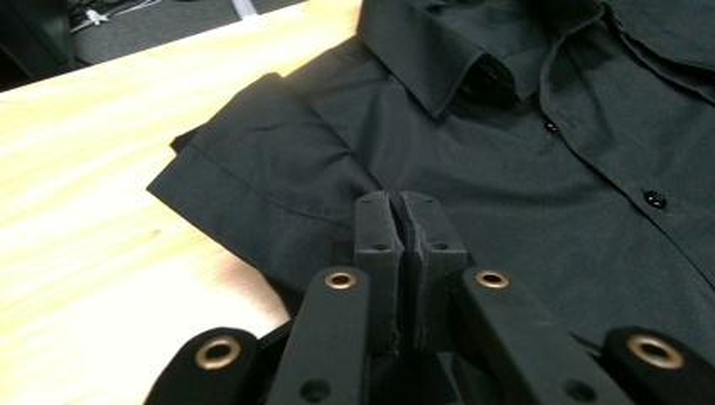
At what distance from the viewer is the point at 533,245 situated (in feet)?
0.595

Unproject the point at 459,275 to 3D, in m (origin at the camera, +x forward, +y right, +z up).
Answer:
(0.074, 0.021, -0.015)

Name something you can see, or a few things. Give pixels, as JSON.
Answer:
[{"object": "sleeve", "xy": [255, 178]}]

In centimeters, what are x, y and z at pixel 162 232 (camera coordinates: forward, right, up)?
(20.4, -10.9, -1.7)

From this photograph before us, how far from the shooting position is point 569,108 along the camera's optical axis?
0.236 m

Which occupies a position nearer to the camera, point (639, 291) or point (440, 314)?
point (440, 314)

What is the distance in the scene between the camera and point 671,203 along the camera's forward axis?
0.192 metres

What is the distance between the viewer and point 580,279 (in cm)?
17.2

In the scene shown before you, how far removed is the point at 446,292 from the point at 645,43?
284 mm

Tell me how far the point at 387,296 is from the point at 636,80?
0.884 ft

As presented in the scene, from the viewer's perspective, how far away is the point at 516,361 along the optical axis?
0.167ft

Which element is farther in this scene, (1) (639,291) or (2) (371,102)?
(2) (371,102)

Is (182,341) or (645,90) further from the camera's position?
(645,90)

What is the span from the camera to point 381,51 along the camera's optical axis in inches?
9.86

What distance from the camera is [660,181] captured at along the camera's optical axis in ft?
0.661

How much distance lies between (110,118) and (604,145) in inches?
12.73

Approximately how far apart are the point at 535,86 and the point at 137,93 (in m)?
0.279

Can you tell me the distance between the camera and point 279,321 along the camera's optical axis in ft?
0.578
